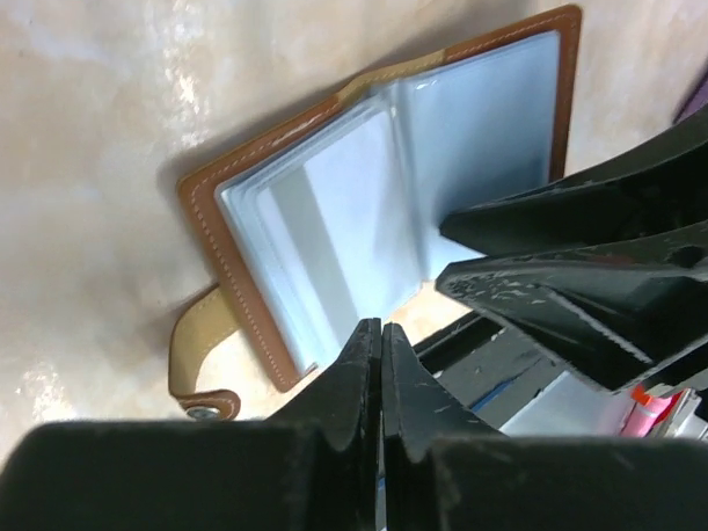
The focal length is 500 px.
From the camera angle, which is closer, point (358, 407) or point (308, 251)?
point (358, 407)

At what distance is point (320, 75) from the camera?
0.155 meters

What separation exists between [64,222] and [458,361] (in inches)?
9.41

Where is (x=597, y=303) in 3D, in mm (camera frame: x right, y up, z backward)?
(86, -13, -171)

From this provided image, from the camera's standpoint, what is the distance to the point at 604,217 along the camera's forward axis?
189 mm

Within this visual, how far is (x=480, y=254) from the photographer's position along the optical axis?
226 millimetres

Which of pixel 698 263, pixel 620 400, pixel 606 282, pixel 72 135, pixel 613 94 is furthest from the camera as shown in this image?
pixel 620 400

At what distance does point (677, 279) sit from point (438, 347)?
15.8 centimetres

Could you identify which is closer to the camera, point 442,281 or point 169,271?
point 169,271

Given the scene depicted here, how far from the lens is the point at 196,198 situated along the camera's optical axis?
0.465 feet

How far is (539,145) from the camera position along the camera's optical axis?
0.217 m

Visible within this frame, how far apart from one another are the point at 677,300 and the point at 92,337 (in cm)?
18.5

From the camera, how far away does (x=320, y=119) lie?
0.158 meters

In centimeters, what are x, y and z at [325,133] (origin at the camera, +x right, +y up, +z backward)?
(-0.9, 4.1, -15.7)

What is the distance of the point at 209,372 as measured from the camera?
0.588ft

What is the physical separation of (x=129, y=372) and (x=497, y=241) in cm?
14.4

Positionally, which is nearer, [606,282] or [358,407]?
[358,407]

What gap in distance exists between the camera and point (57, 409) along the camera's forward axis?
0.484 feet

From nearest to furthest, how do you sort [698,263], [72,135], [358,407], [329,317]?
[358,407] → [72,135] → [698,263] → [329,317]

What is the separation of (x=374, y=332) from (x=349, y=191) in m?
0.061

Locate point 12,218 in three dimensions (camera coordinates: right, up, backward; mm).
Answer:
(-79, 11, -119)

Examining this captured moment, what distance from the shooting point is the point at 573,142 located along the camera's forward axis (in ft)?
0.926
